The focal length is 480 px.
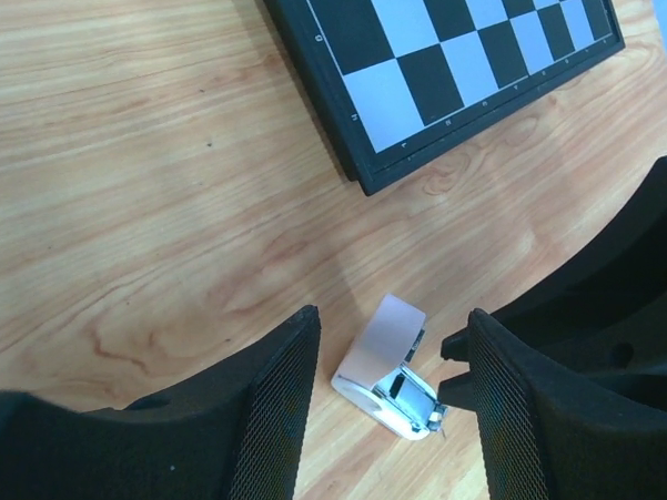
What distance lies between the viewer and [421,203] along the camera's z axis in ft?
0.83

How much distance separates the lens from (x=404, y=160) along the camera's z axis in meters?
0.22

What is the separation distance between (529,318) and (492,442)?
0.295 feet

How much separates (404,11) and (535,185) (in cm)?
15.1

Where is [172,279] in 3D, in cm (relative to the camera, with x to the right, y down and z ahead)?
(-5.8, 1.1, 18.3)

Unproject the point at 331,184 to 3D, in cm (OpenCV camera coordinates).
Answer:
(0.0, -3.0, 22.5)

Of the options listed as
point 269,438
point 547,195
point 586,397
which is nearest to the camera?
point 586,397

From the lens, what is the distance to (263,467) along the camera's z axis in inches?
3.61

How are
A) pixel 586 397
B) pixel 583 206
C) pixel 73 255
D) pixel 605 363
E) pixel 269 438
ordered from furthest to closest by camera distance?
pixel 583 206, pixel 73 255, pixel 605 363, pixel 269 438, pixel 586 397

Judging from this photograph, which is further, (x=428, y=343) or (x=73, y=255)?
(x=428, y=343)

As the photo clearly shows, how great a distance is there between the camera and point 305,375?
131 mm

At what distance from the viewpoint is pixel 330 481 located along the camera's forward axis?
0.21 m

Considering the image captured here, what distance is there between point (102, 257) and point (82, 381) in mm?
41

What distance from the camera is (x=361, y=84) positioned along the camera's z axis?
21.4 cm

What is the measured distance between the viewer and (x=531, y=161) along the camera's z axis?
31.5 cm

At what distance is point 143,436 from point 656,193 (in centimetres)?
16.3

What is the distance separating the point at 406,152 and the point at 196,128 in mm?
92

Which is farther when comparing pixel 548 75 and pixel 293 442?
pixel 548 75

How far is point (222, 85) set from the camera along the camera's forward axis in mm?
201

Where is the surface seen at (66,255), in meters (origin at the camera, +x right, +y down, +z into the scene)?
(-0.086, 0.002, 0.166)

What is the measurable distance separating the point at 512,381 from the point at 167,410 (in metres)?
0.06

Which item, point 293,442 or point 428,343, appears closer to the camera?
point 293,442

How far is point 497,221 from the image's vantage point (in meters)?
0.29
